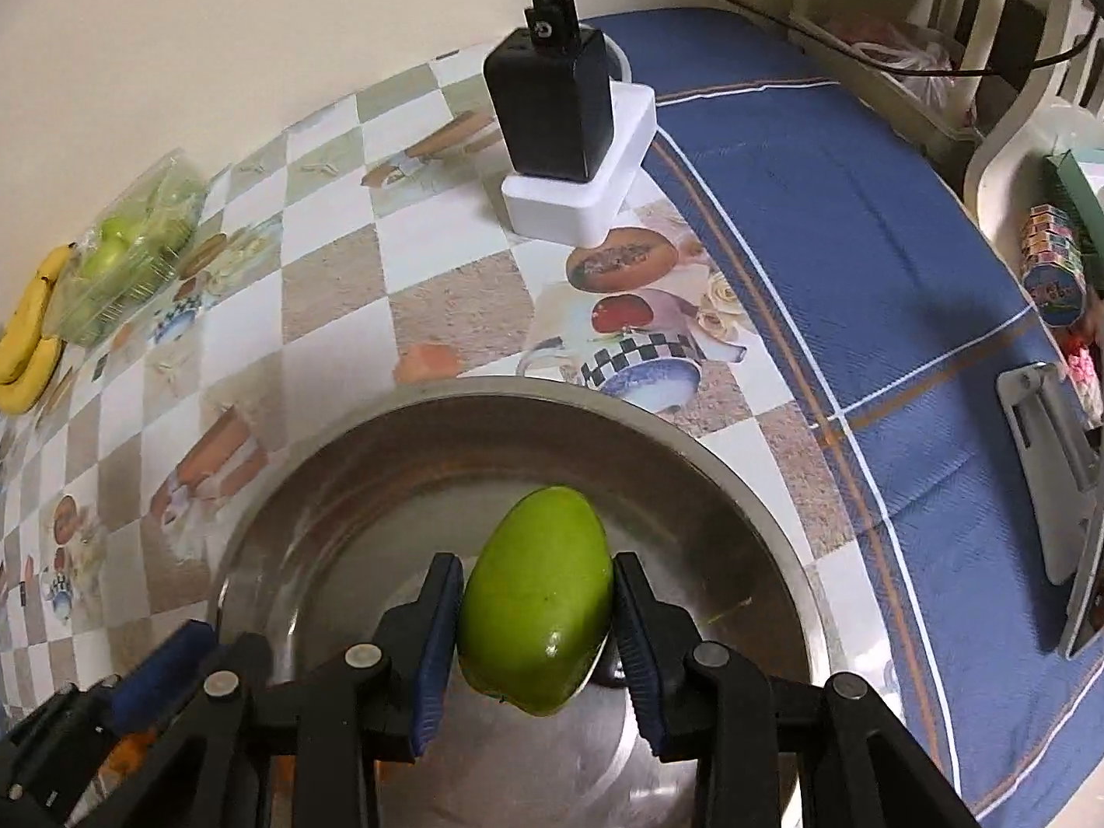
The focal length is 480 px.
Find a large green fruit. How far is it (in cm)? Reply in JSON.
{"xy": [534, 613], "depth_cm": 10.1}
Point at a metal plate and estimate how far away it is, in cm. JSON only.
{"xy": [556, 816], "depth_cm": 14.4}
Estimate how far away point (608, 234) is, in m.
0.217
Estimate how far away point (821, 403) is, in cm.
17.2
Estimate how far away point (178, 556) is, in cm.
20.9
